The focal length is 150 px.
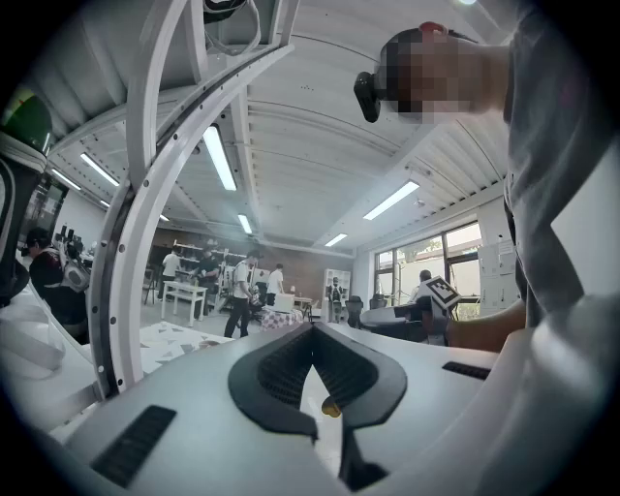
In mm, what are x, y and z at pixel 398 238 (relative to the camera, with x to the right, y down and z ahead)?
(2577, -276, 3804)

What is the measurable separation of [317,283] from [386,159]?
4373 millimetres

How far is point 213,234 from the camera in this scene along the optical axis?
4469mm

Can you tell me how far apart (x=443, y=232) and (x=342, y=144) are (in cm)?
332.2

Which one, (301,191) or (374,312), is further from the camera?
(301,191)

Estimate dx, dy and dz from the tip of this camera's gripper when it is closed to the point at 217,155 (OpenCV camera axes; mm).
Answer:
(-1165, -1225, 1354)

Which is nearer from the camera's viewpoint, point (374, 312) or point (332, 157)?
point (374, 312)

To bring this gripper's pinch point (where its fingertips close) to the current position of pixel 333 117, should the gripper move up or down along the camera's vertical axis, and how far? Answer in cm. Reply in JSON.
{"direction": "up", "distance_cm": 152.2}

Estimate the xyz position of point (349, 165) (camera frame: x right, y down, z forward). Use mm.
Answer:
(599, -1253, 1967)

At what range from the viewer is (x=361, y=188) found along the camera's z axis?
2.441m

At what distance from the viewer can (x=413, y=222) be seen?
327.0cm

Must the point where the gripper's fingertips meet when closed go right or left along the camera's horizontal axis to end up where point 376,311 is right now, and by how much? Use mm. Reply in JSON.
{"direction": "right", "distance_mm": 107}

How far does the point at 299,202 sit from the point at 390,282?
3856 millimetres

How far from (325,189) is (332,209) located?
75.2 centimetres

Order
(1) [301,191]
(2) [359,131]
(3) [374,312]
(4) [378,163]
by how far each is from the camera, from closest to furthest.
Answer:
(3) [374,312] → (2) [359,131] → (4) [378,163] → (1) [301,191]

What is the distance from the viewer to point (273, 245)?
5.123 m

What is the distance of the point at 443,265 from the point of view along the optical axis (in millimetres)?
2888

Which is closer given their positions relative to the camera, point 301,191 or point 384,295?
point 301,191

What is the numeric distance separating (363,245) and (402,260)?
1514mm

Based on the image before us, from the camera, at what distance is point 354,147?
1.657 meters

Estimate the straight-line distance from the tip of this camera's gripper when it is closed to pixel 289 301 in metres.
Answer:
2.251

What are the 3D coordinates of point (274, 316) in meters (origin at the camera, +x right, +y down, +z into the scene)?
(-0.526, 1.033, 2.050)

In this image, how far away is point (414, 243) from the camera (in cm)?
381.4

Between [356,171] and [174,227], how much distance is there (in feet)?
19.304

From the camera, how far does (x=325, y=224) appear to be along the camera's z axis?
407.9cm

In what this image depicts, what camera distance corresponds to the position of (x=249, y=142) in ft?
5.386

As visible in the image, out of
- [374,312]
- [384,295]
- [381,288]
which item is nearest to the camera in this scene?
[374,312]
